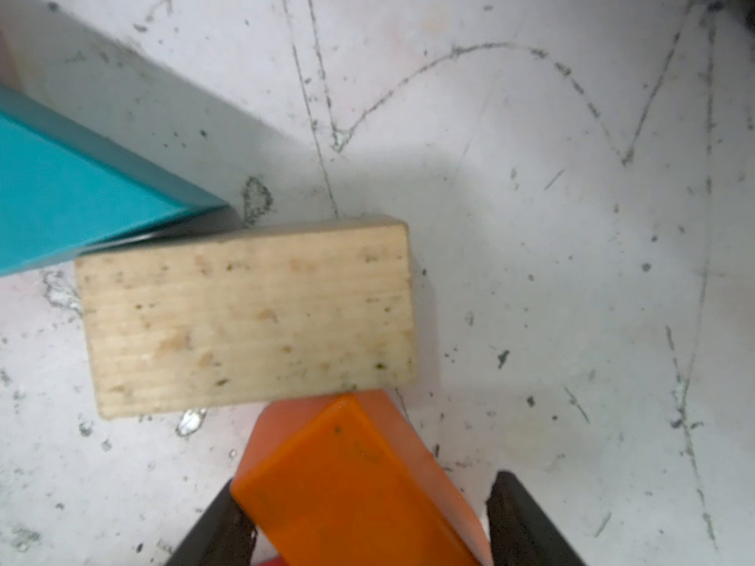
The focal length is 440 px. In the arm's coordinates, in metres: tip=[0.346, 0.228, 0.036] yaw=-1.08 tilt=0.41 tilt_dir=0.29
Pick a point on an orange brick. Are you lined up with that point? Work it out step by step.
Orange brick: pixel (354, 552)
Going straight down, the gripper lands at: (366, 504)
Offset right in the picture: about -0.003 m
Offset up in the picture: about -0.003 m
Picture right, in the arm's axes = (cos(yaw), sin(yaw)) = (cos(-1.08), sin(-1.08)) = (0.471, -0.882)
Picture up, in the arm's axes = (-sin(yaw), cos(yaw)) = (0.882, 0.471)
Move = offset right * picture right + offset up * picture up = -0.003 * (0.471, -0.882) + (-0.003) * (0.882, 0.471) = (-0.004, 0.001) m
New position = tip + move = (0.346, 0.228) + (-0.004, 0.001) = (0.342, 0.229) m
Distance to move = sqrt((-0.004)^2 + 0.001^2) = 0.004 m
Lined up (within 0.02 m)? 0.004 < 0.02, so yes
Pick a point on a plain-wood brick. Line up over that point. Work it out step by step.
Plain-wood brick: pixel (248, 320)
Going straight down, the gripper lands at: (366, 504)
Offset right in the picture: about -0.023 m
Offset up in the picture: about 0.040 m
Picture right, in the arm's axes = (cos(yaw), sin(yaw)) = (cos(-1.08), sin(-1.08)) = (0.471, -0.882)
Picture up, in the arm's axes = (-sin(yaw), cos(yaw)) = (0.882, 0.471)
Move = offset right * picture right + offset up * picture up = -0.023 * (0.471, -0.882) + 0.040 * (0.882, 0.471) = (0.024, 0.039) m
New position = tip + move = (0.346, 0.228) + (0.024, 0.039) = (0.370, 0.267) m
Distance to move = sqrt(0.024^2 + 0.039^2) = 0.046 m
Already lined up (within 0.02 m)? 0.046 >= 0.02, so no
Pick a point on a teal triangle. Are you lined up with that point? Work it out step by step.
Teal triangle: pixel (28, 174)
Going straight down, the gripper lands at: (366, 504)
Offset right in the picture: about -0.060 m
Offset up in the picture: about 0.064 m
Picture right, in the arm's axes = (cos(yaw), sin(yaw)) = (cos(-1.08), sin(-1.08)) = (0.471, -0.882)
Picture up, in the arm's axes = (-sin(yaw), cos(yaw)) = (0.882, 0.471)
Move = offset right * picture right + offset up * picture up = -0.060 * (0.471, -0.882) + 0.064 * (0.882, 0.471) = (0.028, 0.083) m
New position = tip + move = (0.346, 0.228) + (0.028, 0.083) = (0.374, 0.311) m
Distance to move = sqrt(0.028^2 + 0.083^2) = 0.088 m
Lined up (within 0.02 m)? 0.088 >= 0.02, so no
